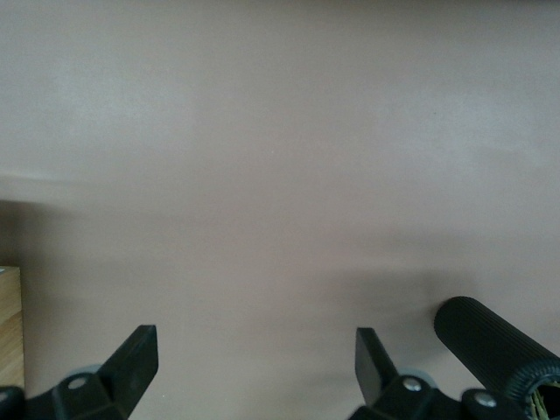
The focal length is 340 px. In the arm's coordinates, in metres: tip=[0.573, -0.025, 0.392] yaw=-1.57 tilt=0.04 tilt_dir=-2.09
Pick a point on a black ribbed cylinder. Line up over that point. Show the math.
Black ribbed cylinder: pixel (490, 342)
Where the gripper would land: (264, 215)
Gap right in the picture ≈ 0.306 m
Gap up in the picture ≈ -0.161 m
Picture right, in the arm's axes = (cos(yaw), sin(yaw)) = (cos(-1.57), sin(-1.57)) = (0.001, -1.000)
Picture up, in the arm's axes = (-sin(yaw), cos(yaw)) = (1.000, 0.001)
Move = gap right × picture right + gap up × picture up = 0.306 × (0.001, -1.000) + (-0.161) × (1.000, 0.001) = (-0.161, -0.306) m
Goal = tip + move = (0.573, -0.025) + (-0.161, -0.306) = (0.412, -0.331) m
Distance to move = √((-0.161)² + (-0.306)²) = 0.346 m
Already lined up (within 0.02 m)? 0.346 ≥ 0.02, so no
